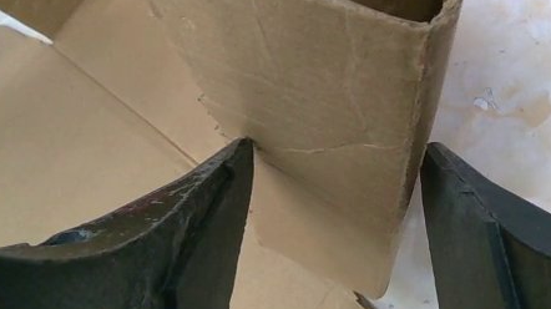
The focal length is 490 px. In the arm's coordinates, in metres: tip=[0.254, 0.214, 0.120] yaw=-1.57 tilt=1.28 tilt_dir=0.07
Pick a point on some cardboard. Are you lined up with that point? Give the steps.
Cardboard: pixel (71, 127)
Where the gripper would land, going straight down: (331, 157)
Error right in the picture ≈ -0.195 m
Error up in the picture ≈ 0.059 m
Picture right, in the arm's axes = (cos(yaw), sin(yaw)) = (cos(-1.57), sin(-1.57)) = (0.001, -1.000)
Picture up, in the arm's axes = (-sin(yaw), cos(yaw)) = (1.000, 0.001)
Move = error right · picture right + error up · picture up = -0.195 · (0.001, -1.000) + 0.059 · (1.000, 0.001) = (0.059, 0.195) m
Target = tip + move = (0.254, 0.214) + (0.059, 0.195) = (0.313, 0.409) m
Distance to move = √(0.059² + 0.195²) = 0.204 m
Lined up (within 0.02 m)? 0.204 ≥ 0.02, so no
